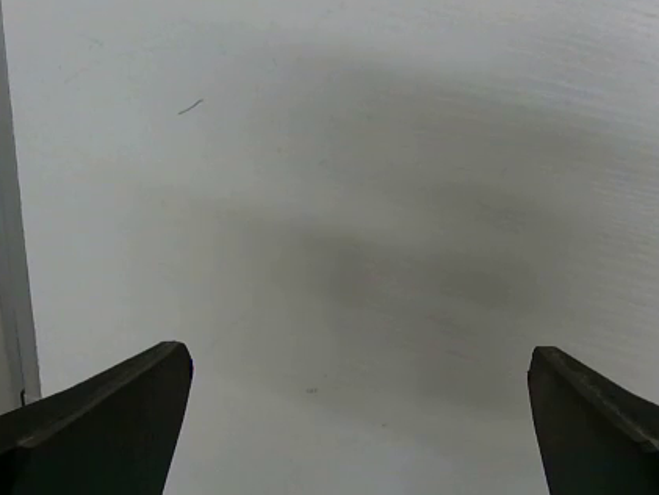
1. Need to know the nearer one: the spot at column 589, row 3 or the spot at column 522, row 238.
The spot at column 589, row 3
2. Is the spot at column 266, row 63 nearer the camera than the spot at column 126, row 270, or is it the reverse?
The spot at column 266, row 63
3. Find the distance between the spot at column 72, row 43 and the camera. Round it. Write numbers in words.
Twenty-six centimetres
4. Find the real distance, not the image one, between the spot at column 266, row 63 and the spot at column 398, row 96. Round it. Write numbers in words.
Five centimetres
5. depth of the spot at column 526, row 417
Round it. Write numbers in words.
Twenty-six centimetres
